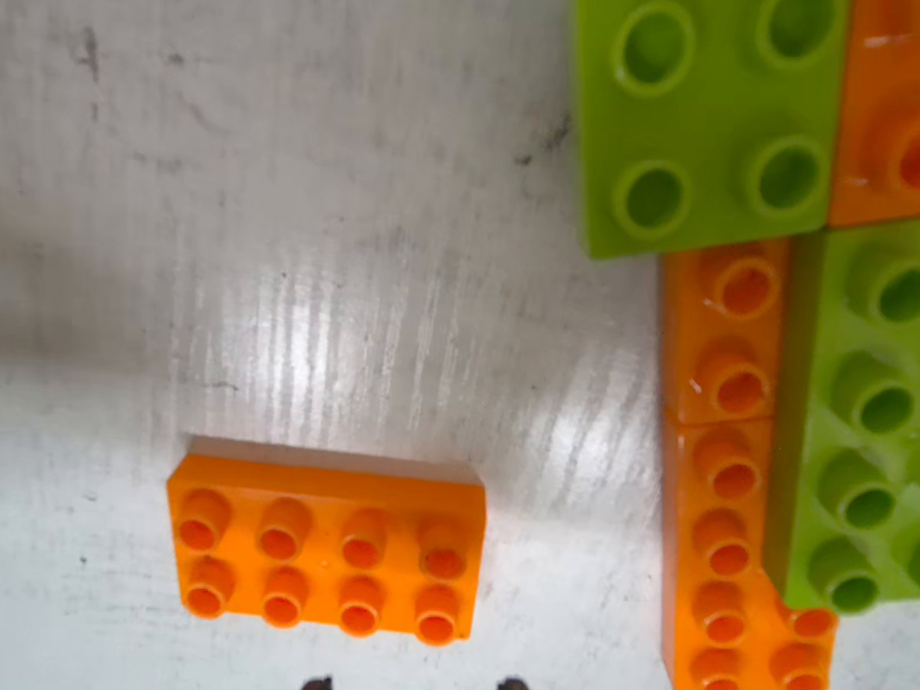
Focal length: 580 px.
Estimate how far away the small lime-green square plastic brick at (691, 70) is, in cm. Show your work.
True size ≈ 3.5 cm
Endpoints: (574, 70), (841, 70)
Apparent size = 841 - 574 = 267 px
Depth = focal length · true size / apparent size = 580 · 3.5 / 267 = 7.6 cm
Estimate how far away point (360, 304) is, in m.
0.112
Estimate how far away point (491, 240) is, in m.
0.106
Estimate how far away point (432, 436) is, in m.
0.121
